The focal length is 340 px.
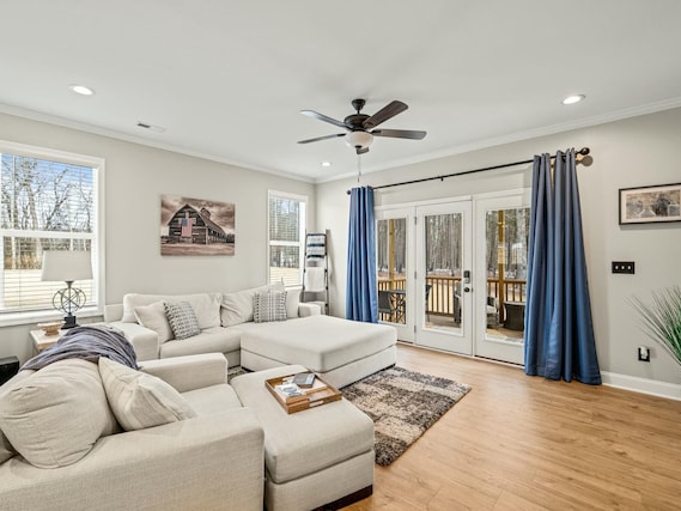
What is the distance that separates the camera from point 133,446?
4.20ft

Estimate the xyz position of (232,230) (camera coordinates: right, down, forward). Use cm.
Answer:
(-159, -37, 497)

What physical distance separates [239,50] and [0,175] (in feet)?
8.93

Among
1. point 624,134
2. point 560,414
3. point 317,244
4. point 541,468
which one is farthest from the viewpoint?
point 317,244

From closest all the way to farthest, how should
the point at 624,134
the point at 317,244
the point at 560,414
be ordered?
1. the point at 560,414
2. the point at 624,134
3. the point at 317,244

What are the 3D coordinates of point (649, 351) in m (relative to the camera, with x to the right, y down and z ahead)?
(2.94, 0.91, 3.28)

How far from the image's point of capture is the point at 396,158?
16.3ft

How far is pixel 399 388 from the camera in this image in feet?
10.9

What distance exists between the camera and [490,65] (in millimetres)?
2557

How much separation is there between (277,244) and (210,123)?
7.99ft

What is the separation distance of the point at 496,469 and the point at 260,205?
447 cm

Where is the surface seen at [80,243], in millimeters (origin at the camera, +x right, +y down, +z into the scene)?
(-2840, -132, 3658)

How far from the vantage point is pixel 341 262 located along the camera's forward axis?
5.90 meters

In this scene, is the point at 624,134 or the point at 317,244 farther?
the point at 317,244

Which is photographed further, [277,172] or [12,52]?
[277,172]

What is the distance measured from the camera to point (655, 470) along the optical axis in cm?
212

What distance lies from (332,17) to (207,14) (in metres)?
0.73

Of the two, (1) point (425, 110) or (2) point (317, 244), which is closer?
(1) point (425, 110)

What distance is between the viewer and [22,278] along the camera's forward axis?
10.8 feet

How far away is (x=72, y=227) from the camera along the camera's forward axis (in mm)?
3602

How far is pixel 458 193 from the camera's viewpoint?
4.53 m

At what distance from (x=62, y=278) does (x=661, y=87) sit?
545 centimetres

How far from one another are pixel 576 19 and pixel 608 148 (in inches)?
77.1
